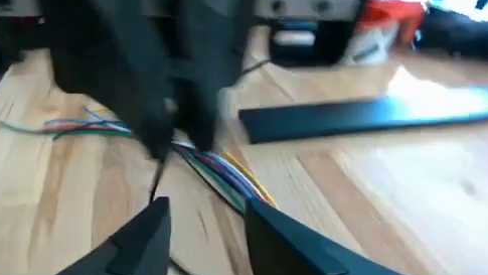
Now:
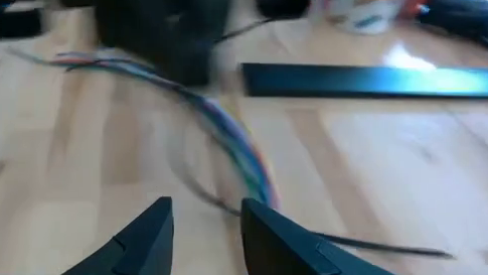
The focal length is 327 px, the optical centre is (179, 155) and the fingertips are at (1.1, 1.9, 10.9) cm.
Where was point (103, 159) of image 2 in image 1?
[92, 233]
